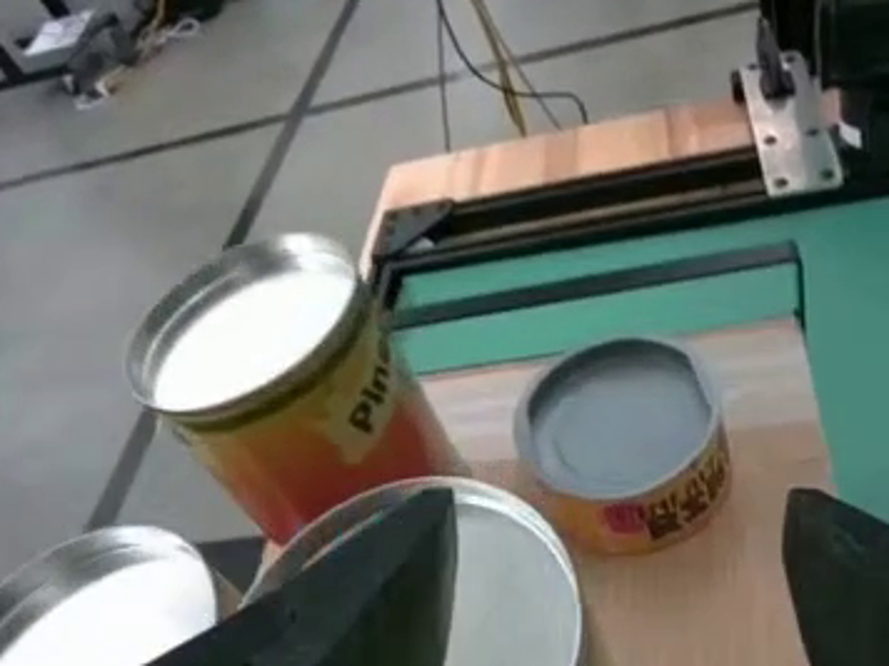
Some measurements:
the tall orange can located at column 280, row 400 observed depth (metres): 0.20
the low grey-topped can located at column 625, row 437 width (metres): 0.06
estimated depth of the silver-topped can located at column 493, row 637 (metres): 0.14
